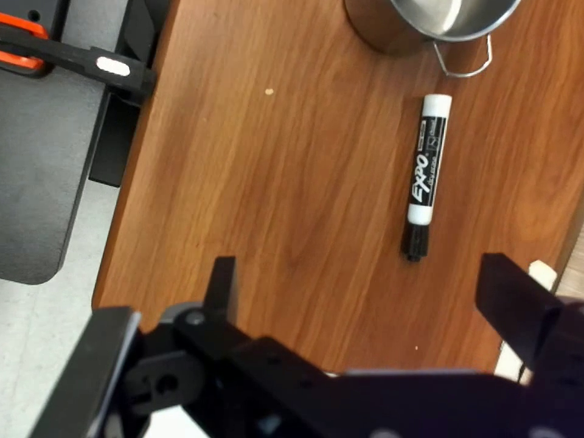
Looking through the camera, the marker seen at (x=429, y=166) is about thirty-two centimetres away.
In camera coordinates, the point at (x=579, y=337) has a depth of ten centimetres.
Between the silver pot seen at (x=409, y=27) and the point at (x=527, y=407), the one that comes first in depth is the point at (x=527, y=407).
The distance from the camera to the point at (x=157, y=382) is eleven centimetres.
